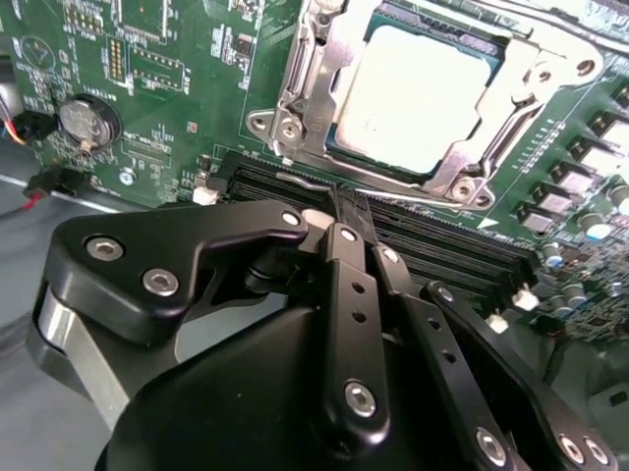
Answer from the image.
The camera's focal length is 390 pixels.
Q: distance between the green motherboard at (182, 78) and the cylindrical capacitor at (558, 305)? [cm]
19.4
